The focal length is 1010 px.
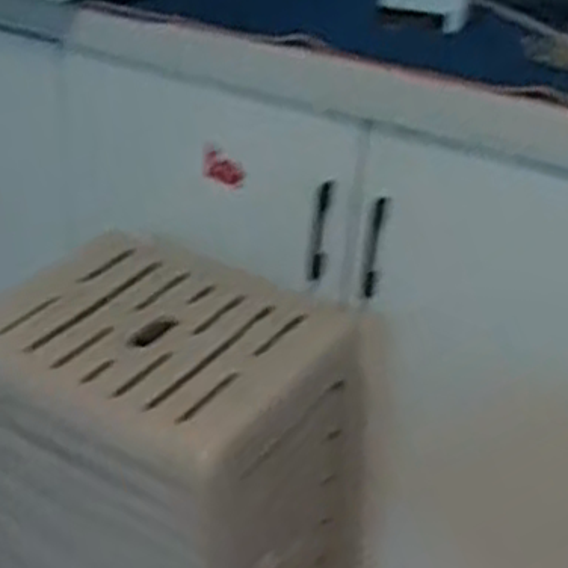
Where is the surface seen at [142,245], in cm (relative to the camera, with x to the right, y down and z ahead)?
(-15.5, -4.2, 110.1)

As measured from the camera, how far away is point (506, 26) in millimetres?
1081

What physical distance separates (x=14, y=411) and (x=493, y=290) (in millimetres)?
520

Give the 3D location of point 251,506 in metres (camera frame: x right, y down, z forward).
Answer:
(-0.031, 0.210, 0.951)

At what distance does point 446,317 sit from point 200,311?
28.9 centimetres

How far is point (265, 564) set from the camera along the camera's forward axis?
3.380ft

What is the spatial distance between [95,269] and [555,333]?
1.658ft

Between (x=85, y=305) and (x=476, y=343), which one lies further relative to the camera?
(x=476, y=343)

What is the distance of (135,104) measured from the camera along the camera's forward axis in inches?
54.50

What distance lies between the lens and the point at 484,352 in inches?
46.73

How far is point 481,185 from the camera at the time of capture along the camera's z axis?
3.294 ft

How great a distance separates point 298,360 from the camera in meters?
0.944

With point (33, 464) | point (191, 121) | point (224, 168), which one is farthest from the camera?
point (191, 121)

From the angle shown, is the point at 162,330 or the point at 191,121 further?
the point at 191,121

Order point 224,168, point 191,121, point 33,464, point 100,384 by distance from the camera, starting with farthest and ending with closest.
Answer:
point 191,121 → point 224,168 → point 33,464 → point 100,384

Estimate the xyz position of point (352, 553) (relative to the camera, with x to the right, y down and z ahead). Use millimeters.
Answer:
(82, 325, 1231)

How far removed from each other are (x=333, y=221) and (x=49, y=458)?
0.392 meters

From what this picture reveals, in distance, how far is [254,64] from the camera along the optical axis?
104.4 cm

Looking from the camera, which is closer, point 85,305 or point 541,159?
point 541,159

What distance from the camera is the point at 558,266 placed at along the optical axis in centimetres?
106.5

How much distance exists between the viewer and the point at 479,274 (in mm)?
1099

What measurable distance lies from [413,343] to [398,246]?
150 millimetres

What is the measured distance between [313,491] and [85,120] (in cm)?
70.4
